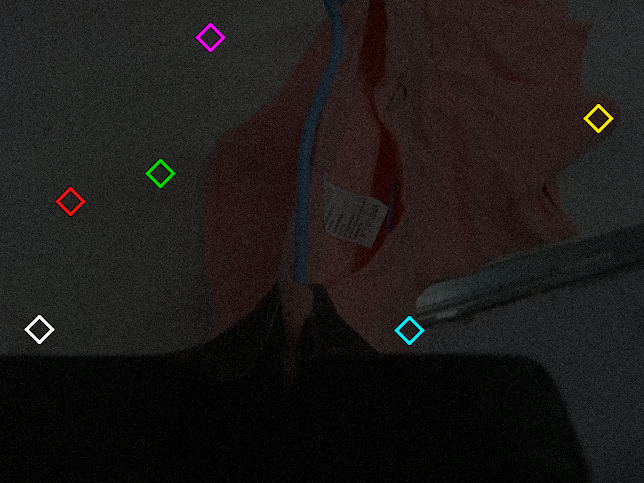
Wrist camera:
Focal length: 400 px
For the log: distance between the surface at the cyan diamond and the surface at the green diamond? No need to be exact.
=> 9 inches.
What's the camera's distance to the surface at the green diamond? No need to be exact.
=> 13 inches.
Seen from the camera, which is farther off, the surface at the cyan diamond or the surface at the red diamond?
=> The surface at the red diamond.
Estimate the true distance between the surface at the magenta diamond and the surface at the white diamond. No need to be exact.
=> 11 inches.
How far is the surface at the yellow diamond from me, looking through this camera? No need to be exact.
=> 14 inches.
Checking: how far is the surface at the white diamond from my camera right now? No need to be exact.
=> 13 inches.
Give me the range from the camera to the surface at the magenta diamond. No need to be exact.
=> 13 inches.
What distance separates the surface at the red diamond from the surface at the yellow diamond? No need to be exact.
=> 18 inches.
